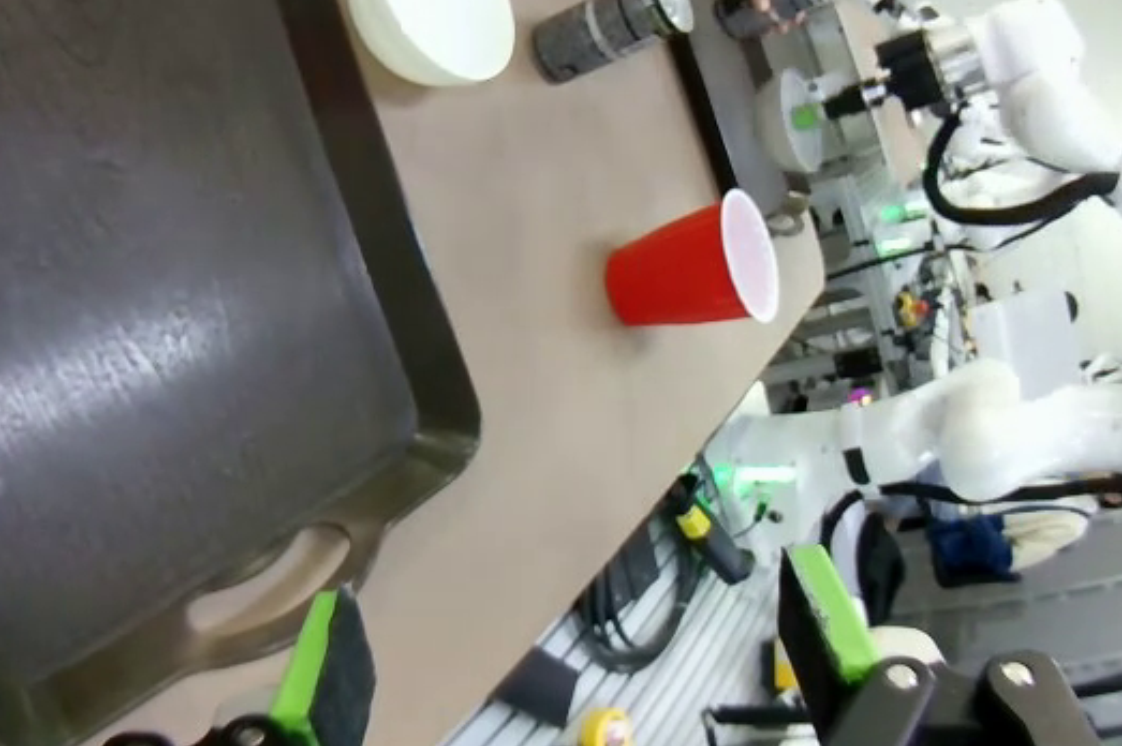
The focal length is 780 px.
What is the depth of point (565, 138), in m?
0.58
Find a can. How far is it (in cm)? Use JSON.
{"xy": [603, 22], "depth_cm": 52.7}
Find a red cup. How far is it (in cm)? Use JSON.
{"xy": [694, 264], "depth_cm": 52.6}
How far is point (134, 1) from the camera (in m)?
0.30
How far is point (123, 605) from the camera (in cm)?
24.4
